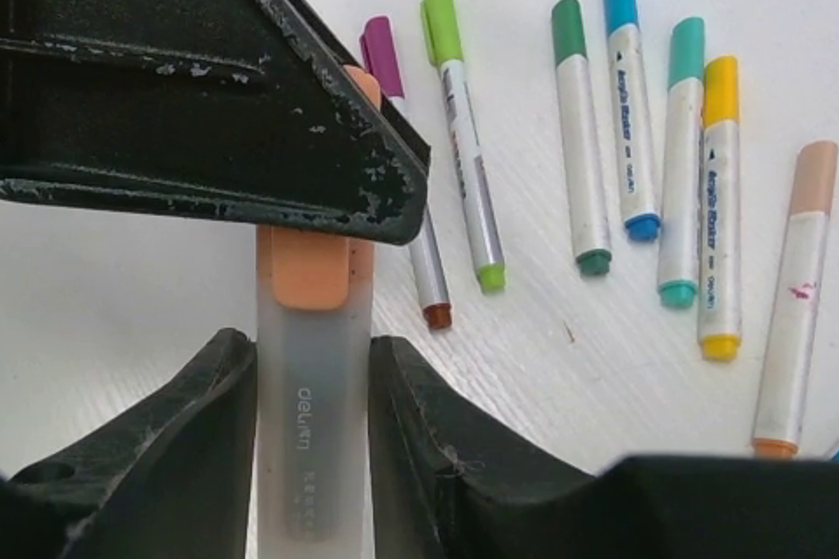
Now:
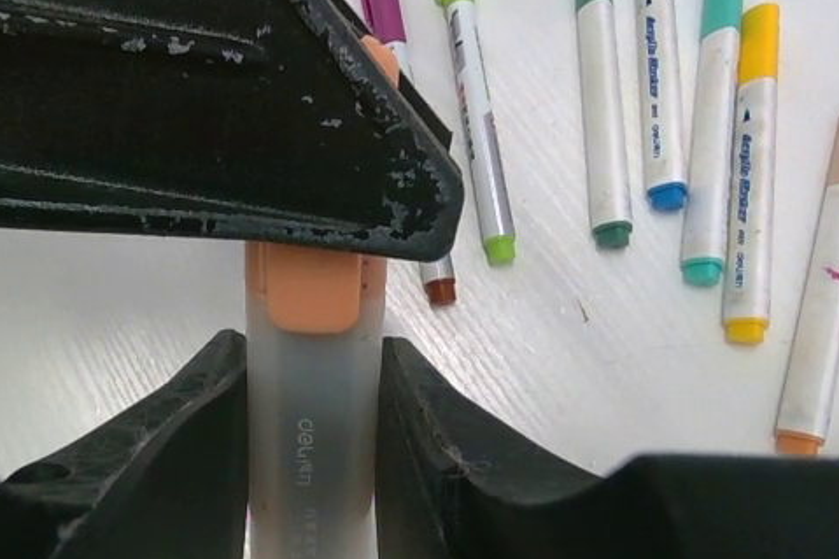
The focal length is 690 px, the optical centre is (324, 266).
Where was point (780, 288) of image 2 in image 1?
[751, 308]
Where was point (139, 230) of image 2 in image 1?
[166, 211]
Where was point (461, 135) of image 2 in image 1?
[454, 175]
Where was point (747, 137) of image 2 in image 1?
[712, 173]
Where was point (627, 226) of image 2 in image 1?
[606, 254]
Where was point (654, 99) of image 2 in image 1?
[627, 141]
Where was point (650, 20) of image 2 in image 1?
[621, 73]
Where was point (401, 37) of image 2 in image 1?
[400, 93]
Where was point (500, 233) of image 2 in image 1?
[490, 263]
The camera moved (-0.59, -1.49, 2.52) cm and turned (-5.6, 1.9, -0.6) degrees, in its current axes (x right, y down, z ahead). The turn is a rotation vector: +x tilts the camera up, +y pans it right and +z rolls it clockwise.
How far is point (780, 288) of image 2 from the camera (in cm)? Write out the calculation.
Match in image 1: (751, 308)
Lens distortion: small
Without the rotation = (751, 308) rotated by (5.6, -1.9, 0.6) degrees = (719, 245)
Shift in x = 719 - 780 = -61 px
Pixels from centre = 719 - 324 = 395 px
Depth = (focal length * move right - pixels from centre * move ahead) / shift = (690 * (-0.59) - 395 * 2.52) / (-61) = (-407.1 - 995.4) / (-61) = -1402.5 / (-61) = 23.0 cm
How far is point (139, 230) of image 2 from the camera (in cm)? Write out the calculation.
Match in image 1: (166, 211)
Lens distortion: small
Without the rotation = (166, 211) rotated by (5.6, -1.9, 0.6) degrees = (140, 140)
Shift in y = 140 - 230 = -90 px
Pixels from centre = 140 - 266 = -126 px
Depth = (focal length * move down - pixels from centre * move ahead) / shift = (690 * (-1.49) - (-126) * 2.52) / (-90) = (-1028.1 - (-317.52)) / (-90) = -710.58 / (-90) = 7.9 cm
